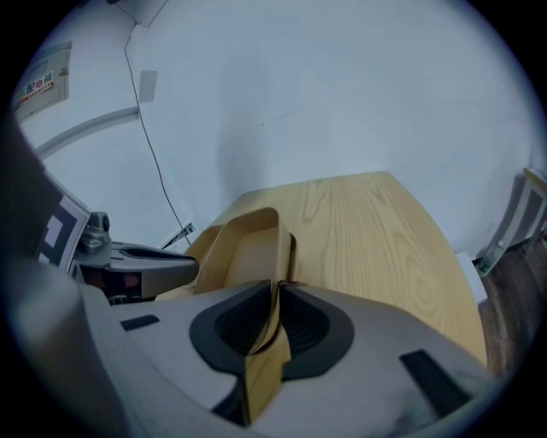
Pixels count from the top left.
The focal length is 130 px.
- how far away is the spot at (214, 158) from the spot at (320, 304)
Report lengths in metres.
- About 0.654 meters.
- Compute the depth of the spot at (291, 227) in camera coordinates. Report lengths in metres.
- About 0.278 meters.
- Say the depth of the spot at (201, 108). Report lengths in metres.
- About 0.414 meters.
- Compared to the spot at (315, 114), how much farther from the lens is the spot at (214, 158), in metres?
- About 0.222 meters.
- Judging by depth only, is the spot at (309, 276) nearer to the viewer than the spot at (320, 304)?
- No.
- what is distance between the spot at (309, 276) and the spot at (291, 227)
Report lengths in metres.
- About 0.125 meters.
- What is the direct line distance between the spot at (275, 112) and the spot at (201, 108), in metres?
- About 0.347 meters.
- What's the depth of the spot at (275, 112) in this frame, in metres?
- About 0.358 meters.
